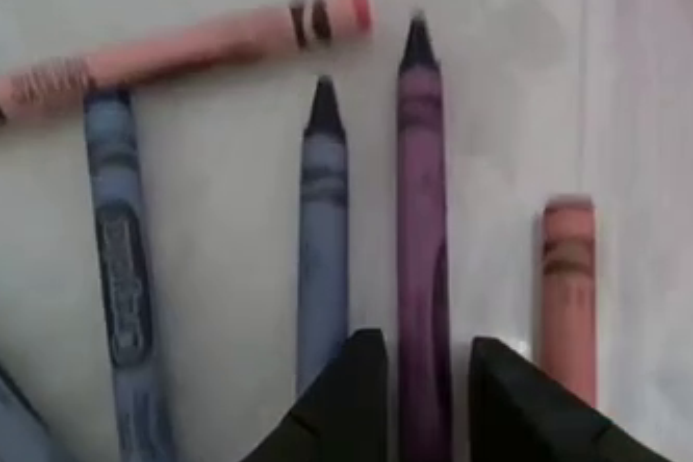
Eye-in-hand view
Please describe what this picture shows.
The picture shows several crayons in blue, purple and pinkish-orange shades on a pale surface, with two dark gripper fingers at the bottom edge.
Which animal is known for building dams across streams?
The beaver is known for building dams across streams.
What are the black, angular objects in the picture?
They appear to be the fingers of a gripper.
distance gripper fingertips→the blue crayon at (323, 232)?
Around 1.1 inches
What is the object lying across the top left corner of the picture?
It is a pinkish-orange crayon.
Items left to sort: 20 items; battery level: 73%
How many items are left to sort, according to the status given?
20 items
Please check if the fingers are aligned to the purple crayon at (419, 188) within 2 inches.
Yes
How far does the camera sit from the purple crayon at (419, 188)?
Around 4.3 inches
